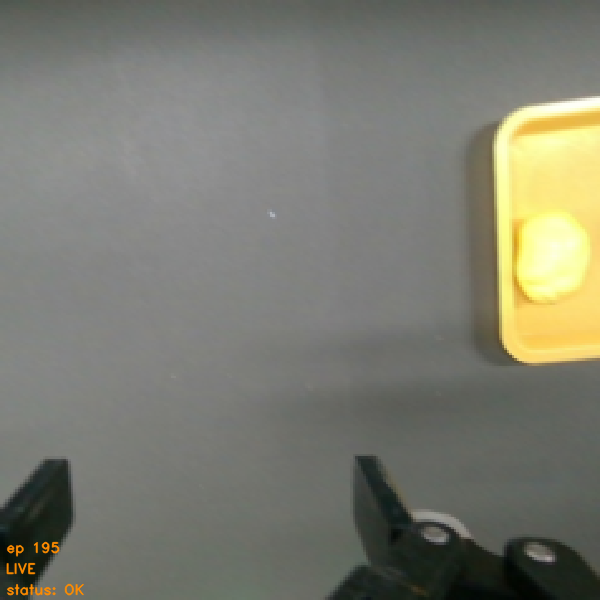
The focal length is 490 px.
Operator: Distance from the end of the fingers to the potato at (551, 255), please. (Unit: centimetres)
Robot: Around 44.7 centimetres.
